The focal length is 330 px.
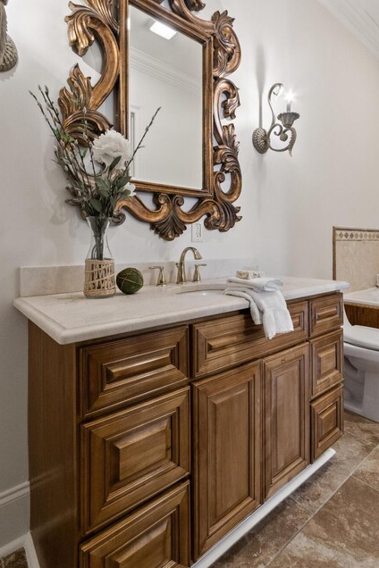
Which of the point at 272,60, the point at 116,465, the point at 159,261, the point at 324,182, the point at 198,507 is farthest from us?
the point at 324,182

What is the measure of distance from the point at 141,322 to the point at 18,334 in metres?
0.64

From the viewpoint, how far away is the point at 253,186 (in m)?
1.90

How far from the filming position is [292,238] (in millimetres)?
2182

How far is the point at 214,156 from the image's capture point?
1665mm

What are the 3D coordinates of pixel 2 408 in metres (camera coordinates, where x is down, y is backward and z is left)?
(0.42, -1.24, 0.65)

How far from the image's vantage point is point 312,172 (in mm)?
2279

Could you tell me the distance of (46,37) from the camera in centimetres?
114

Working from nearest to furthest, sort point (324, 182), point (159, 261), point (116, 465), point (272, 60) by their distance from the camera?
point (116, 465) → point (159, 261) → point (272, 60) → point (324, 182)

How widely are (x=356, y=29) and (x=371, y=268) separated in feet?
7.07

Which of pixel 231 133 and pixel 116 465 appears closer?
pixel 116 465

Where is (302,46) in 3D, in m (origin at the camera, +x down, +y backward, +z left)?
(-1.70, -2.09, -0.81)

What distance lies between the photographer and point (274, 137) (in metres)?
1.95

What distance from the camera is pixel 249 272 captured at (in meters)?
1.37

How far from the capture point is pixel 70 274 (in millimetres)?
1288

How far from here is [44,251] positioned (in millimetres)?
1244

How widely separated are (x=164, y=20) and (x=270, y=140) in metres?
0.88

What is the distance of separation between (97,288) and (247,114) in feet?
4.56

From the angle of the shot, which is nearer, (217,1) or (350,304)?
(217,1)

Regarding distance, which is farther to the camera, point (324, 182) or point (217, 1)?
point (324, 182)

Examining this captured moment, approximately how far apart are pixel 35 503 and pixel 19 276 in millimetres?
777

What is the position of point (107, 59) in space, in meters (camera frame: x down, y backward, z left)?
(-0.92, -1.25, 0.33)

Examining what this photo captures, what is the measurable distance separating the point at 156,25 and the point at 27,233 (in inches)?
43.8
